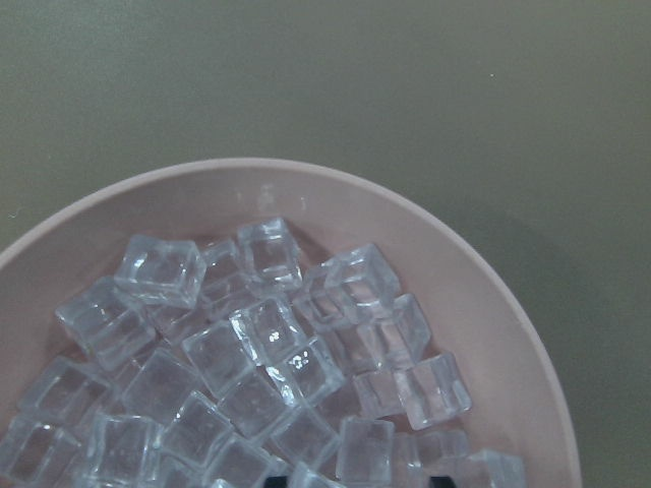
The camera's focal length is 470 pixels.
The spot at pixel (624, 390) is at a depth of 27 centimeters.
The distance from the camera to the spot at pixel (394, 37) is 31 centimeters.
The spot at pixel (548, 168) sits 30 centimeters from the camera.
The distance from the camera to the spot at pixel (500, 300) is 16 centimeters.
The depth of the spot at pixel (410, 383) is 19 centimeters.
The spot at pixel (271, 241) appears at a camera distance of 19 centimeters.
